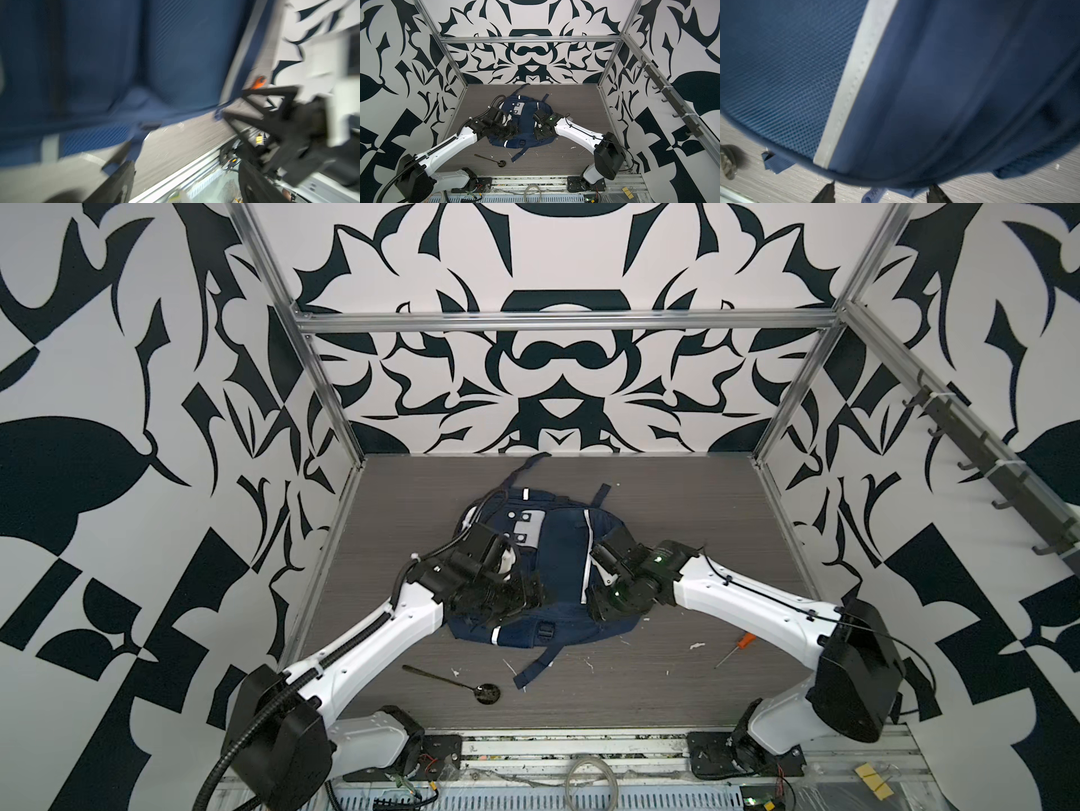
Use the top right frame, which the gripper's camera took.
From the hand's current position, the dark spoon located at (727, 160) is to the left.
